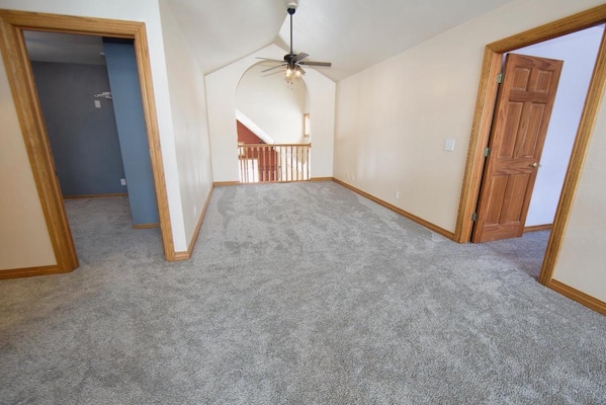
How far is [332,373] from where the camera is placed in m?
1.46

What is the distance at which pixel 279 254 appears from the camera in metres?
2.83

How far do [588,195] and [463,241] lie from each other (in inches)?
49.7

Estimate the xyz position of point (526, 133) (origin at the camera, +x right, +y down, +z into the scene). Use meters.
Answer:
(2.56, -0.79, 2.96)

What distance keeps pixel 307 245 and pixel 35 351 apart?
222 cm

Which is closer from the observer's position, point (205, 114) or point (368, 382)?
point (368, 382)

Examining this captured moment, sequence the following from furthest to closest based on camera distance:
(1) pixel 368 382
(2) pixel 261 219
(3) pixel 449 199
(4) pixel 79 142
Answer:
1. (4) pixel 79 142
2. (2) pixel 261 219
3. (3) pixel 449 199
4. (1) pixel 368 382

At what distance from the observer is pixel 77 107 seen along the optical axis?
4660 millimetres

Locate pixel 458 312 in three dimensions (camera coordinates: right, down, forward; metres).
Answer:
(1.16, 0.82, 1.95)

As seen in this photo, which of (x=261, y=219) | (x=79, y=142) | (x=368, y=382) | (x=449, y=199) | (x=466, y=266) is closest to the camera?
(x=368, y=382)

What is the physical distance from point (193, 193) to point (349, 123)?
12.1ft

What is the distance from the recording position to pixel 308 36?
4.49 meters

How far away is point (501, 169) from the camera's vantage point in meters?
2.96

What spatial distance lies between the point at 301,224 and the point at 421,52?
2815mm

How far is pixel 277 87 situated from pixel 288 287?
7904 millimetres

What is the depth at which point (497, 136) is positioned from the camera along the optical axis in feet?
9.19

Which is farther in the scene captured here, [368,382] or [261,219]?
[261,219]

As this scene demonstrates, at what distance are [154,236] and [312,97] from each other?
179 inches

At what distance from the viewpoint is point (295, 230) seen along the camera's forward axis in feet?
11.4

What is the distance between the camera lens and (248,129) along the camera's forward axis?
1065 centimetres

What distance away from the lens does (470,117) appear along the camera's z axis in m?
2.88

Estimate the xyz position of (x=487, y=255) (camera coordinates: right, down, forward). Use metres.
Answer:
(1.99, 0.58, 2.83)
